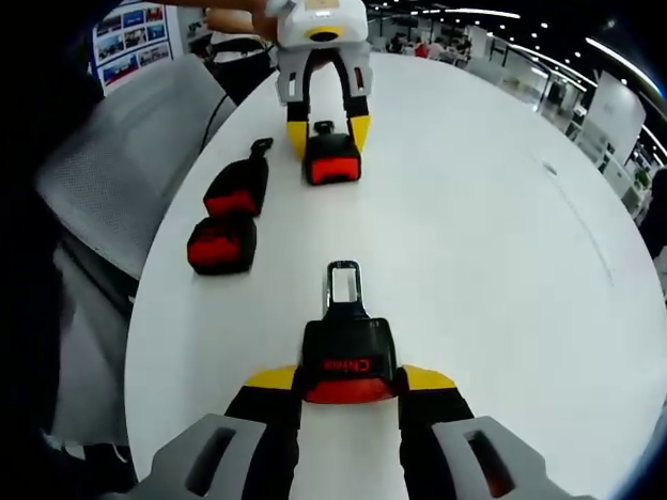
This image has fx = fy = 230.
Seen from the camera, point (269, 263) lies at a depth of 172 mm.
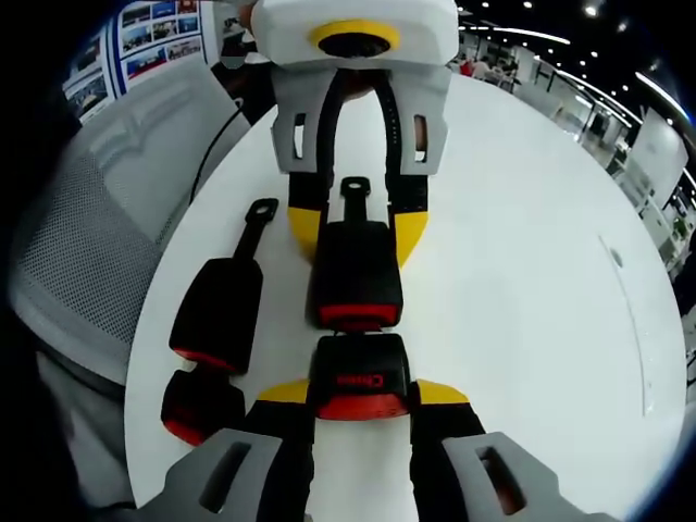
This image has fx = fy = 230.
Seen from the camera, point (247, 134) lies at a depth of 320 mm.
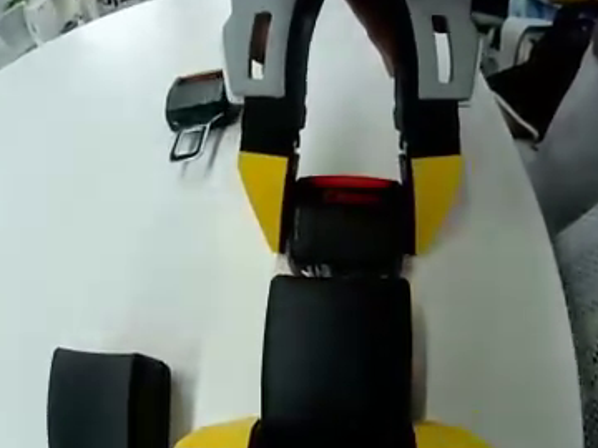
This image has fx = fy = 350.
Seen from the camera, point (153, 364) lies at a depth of 123 mm.
